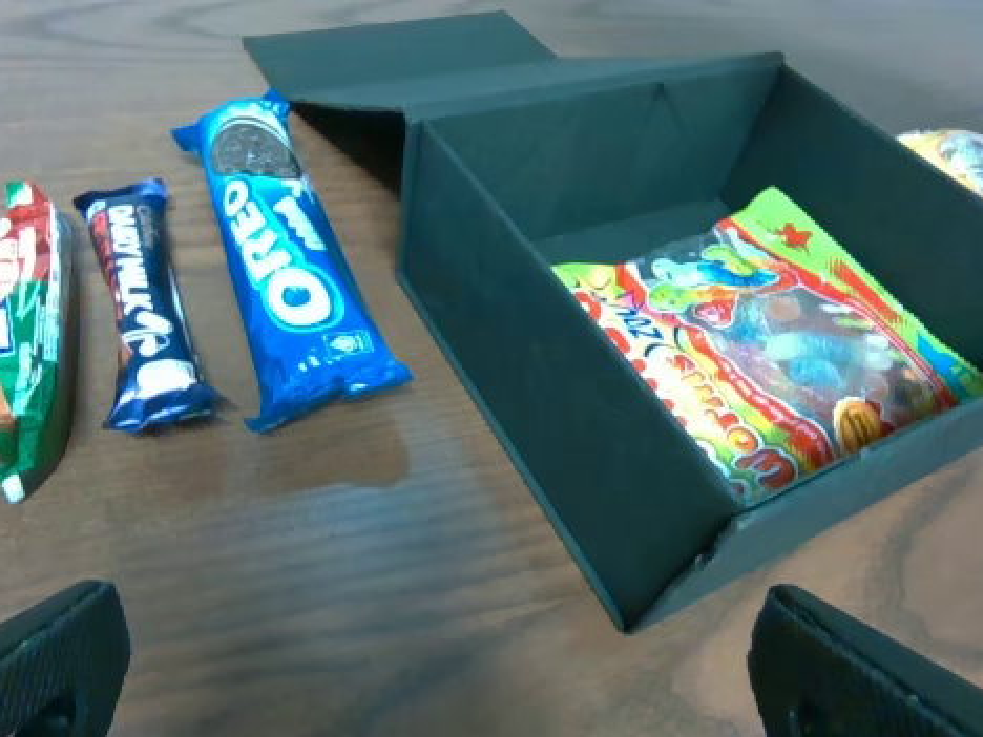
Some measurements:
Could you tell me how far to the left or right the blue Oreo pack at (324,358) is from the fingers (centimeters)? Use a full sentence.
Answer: Laterally, the blue Oreo pack at (324,358) lies away from the gripper tips by 3.7 cm left.
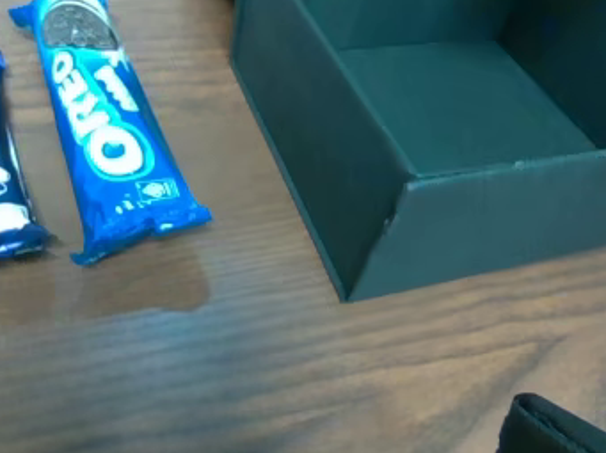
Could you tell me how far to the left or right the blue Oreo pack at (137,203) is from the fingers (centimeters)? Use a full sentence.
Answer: Laterally, the blue Oreo pack at (137,203) lies away from the gripper tips by 3.7 cm left.
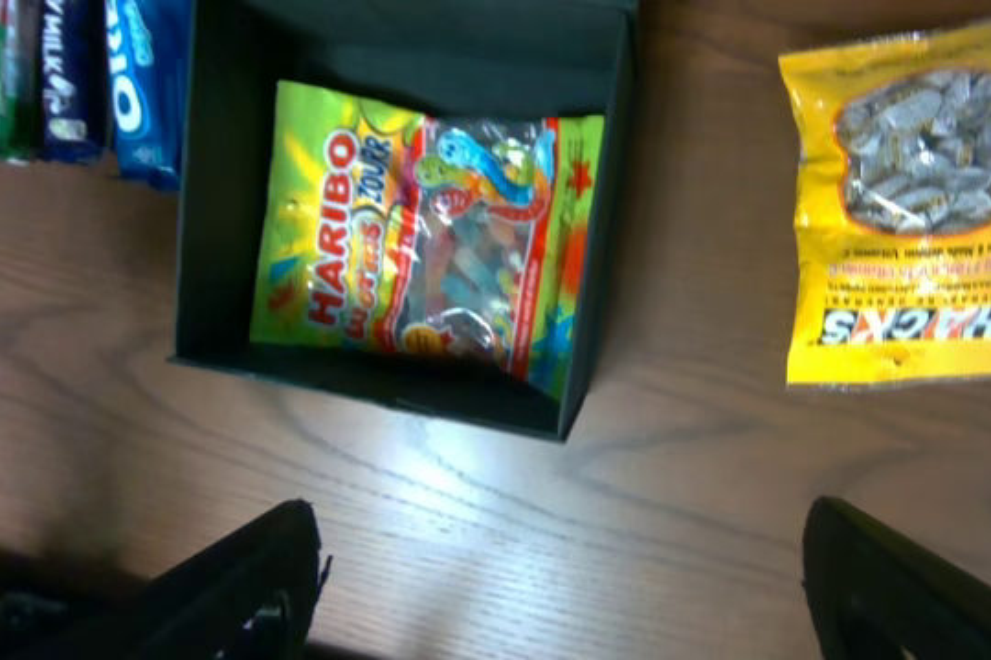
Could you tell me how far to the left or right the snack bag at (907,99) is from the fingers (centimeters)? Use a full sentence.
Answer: Laterally, the snack bag at (907,99) lies away from the gripper tips by 15.7 cm right.
